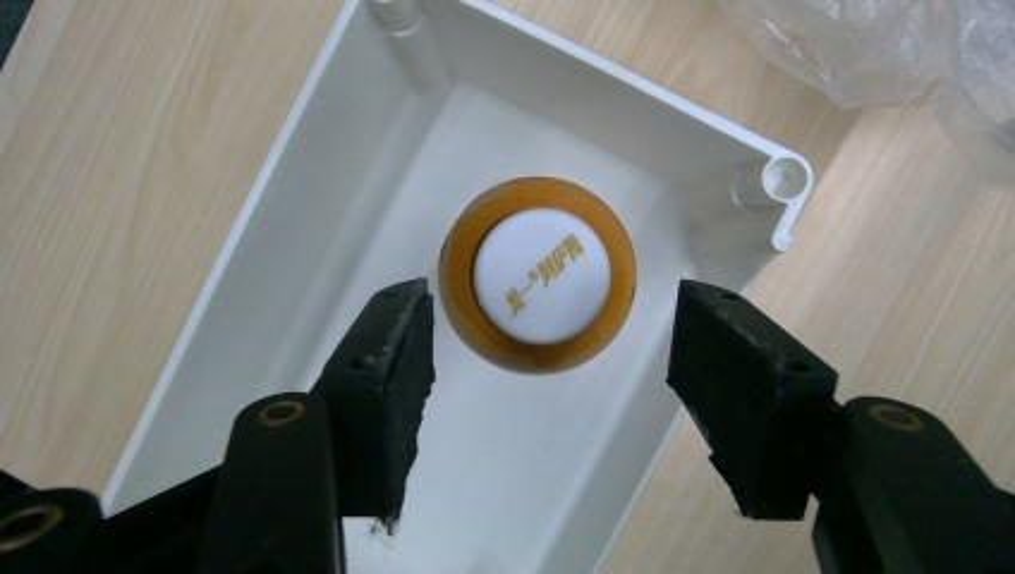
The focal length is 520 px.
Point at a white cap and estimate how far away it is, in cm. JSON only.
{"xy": [539, 269], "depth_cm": 11.2}
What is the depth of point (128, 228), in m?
0.29
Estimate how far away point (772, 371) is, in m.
0.07
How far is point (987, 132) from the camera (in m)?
0.17
